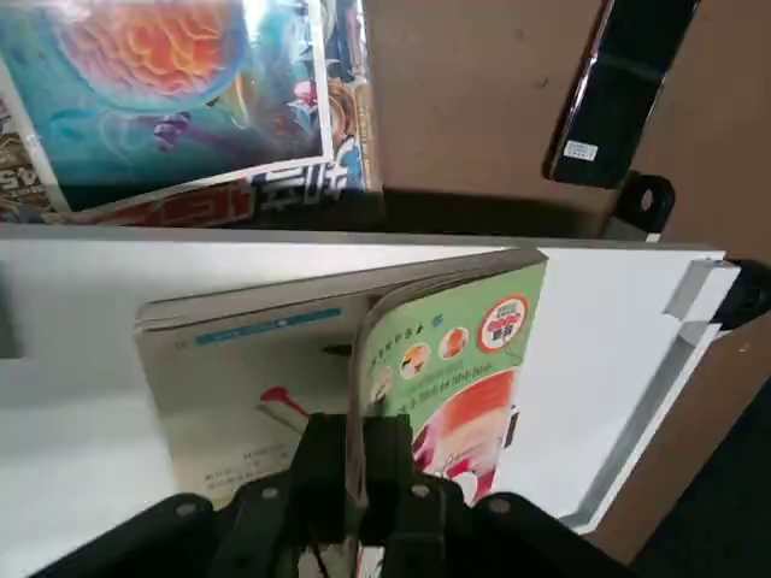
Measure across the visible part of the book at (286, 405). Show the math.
True span ≈ 15.8 cm
Edges: (160, 423), (518, 372)
Apparent span = √((518 - 160)² + (423 - 372)²) = 362 px
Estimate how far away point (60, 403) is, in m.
0.160
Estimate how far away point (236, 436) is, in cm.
18.6
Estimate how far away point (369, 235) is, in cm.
18.5
